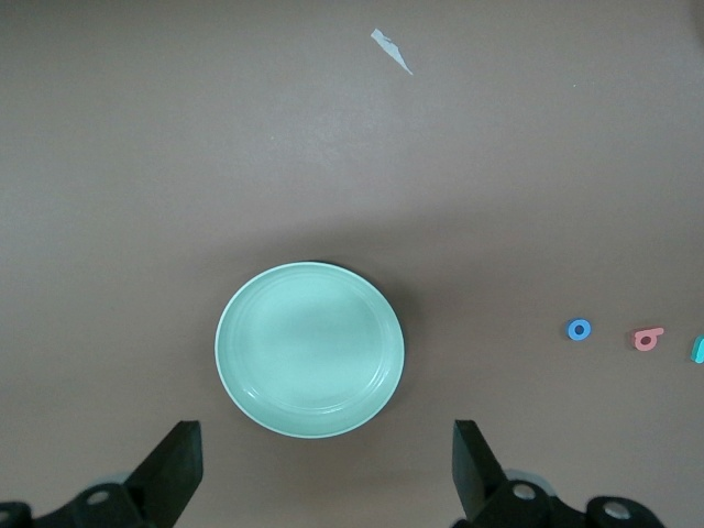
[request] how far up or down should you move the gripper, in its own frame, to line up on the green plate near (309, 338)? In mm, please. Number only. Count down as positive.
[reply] 41
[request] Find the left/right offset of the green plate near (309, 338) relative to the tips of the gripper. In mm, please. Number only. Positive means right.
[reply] -40
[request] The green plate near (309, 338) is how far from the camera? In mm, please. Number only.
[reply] 469
